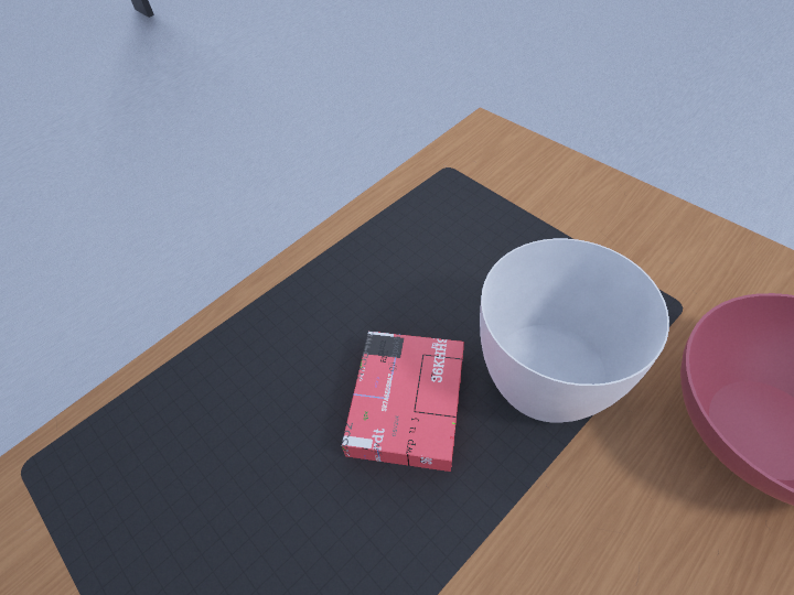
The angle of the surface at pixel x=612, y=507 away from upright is 90 degrees.
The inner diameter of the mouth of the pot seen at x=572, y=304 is 0.158 m.
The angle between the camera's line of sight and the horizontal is 53 degrees.
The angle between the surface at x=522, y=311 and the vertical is 17 degrees.
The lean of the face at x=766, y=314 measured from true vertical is 19 degrees.
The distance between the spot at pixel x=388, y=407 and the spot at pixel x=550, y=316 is 0.212 m.
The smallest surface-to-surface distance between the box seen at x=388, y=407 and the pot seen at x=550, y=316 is 0.023 m.
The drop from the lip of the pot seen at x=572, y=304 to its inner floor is 0.119 m.
